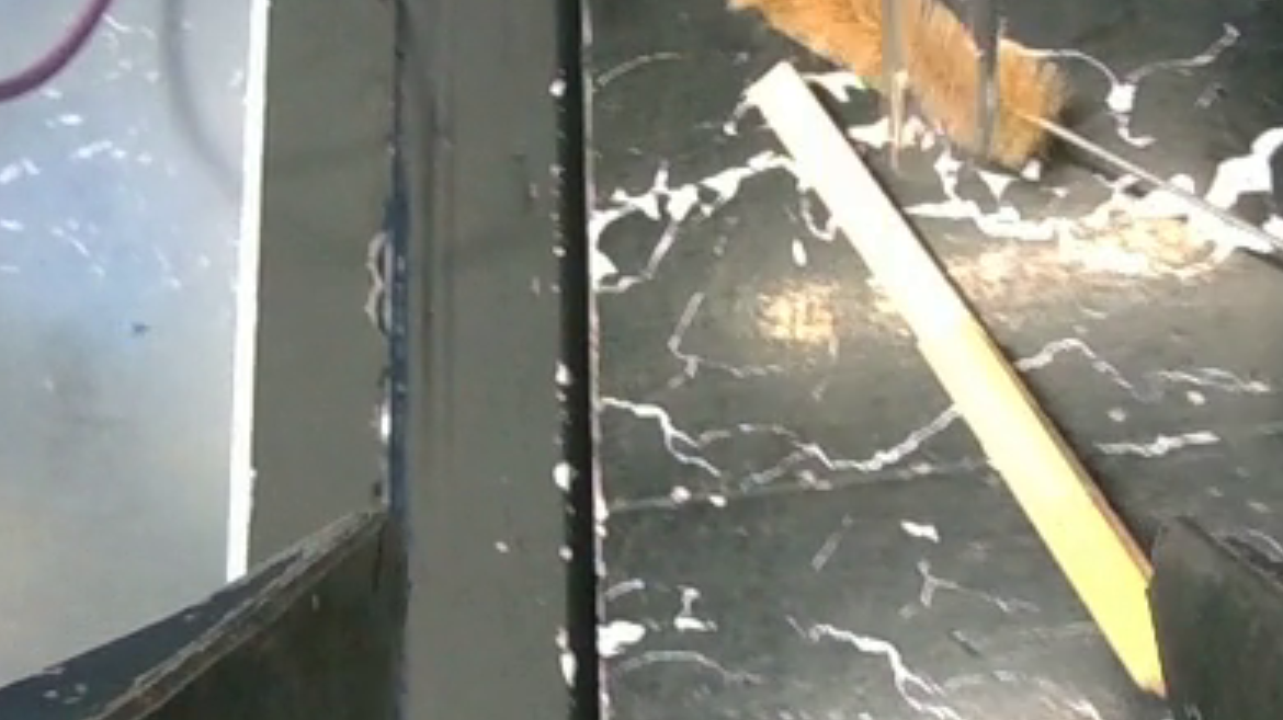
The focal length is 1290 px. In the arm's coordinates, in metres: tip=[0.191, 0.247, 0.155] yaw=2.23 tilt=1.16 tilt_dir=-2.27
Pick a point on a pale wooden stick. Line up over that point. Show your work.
Pale wooden stick: at (1074, 514)
Spot straight below the gripper: (1079, 612)
Offset right in the picture: about 0.004 m
Offset up in the picture: about 0.018 m
Picture right, in the arm's axes = (cos(yaw), sin(yaw)) = (cos(2.23), sin(2.23)) = (-0.612, 0.790)
Picture up, in the arm's axes = (-sin(yaw), cos(yaw)) = (-0.790, -0.612)
Move = offset right * picture right + offset up * picture up = 0.004 * (-0.612, 0.790) + 0.018 * (-0.790, -0.612) = (-0.017, -0.008) m
New position = tip + move = (0.191, 0.247) + (-0.017, -0.008) = (0.174, 0.239) m
Distance to move = sqrt((-0.017)^2 + (-0.008)^2) = 0.019 m
Lined up before moving (within 0.02 m)? 0.019 < 0.02, so yes
